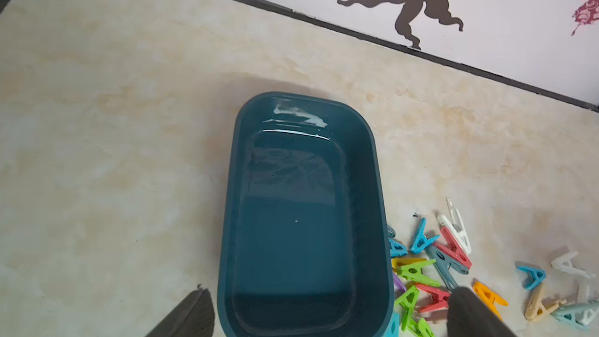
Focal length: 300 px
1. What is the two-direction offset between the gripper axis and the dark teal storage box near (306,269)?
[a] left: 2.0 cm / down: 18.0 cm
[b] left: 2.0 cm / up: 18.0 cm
a
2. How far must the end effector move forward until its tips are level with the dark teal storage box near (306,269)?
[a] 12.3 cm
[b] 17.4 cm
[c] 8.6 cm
b
